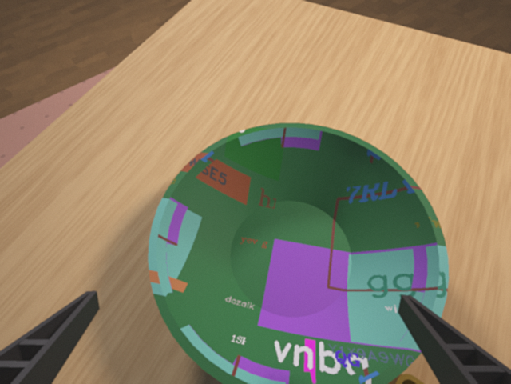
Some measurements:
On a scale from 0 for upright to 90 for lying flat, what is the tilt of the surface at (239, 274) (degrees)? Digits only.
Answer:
90
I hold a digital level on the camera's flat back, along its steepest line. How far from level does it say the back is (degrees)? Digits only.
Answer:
31
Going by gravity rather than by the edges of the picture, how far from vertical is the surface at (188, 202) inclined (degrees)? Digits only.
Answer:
44
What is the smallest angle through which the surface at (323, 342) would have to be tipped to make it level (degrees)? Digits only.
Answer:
42
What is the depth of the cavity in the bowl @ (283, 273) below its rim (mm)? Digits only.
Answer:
34
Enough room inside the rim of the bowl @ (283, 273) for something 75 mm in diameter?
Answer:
yes
